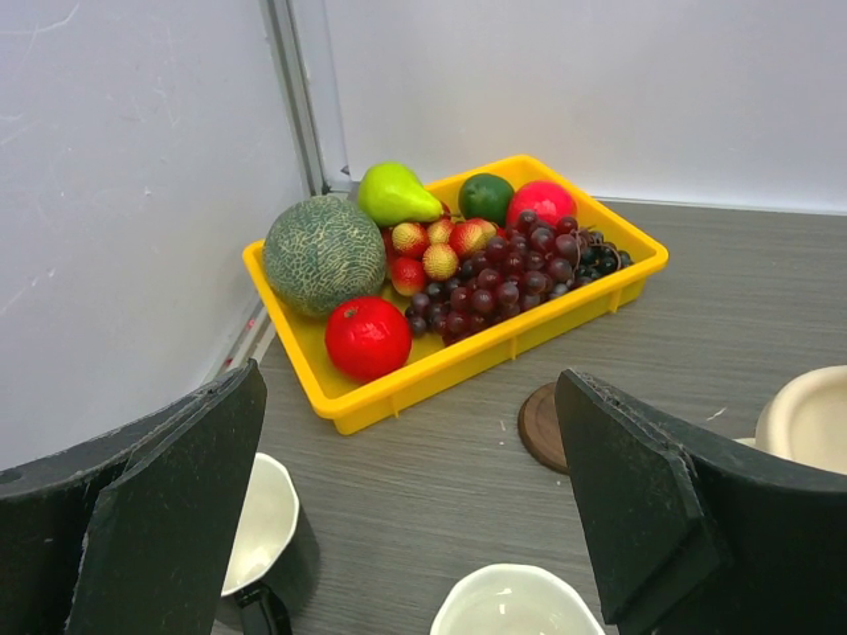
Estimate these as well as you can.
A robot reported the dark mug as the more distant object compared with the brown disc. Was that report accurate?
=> No.
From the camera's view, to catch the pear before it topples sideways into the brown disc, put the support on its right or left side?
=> Right.
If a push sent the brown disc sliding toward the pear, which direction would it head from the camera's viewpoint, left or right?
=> Left.
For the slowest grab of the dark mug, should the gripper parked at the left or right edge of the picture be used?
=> Right.
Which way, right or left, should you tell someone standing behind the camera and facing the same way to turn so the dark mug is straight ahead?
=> Left.
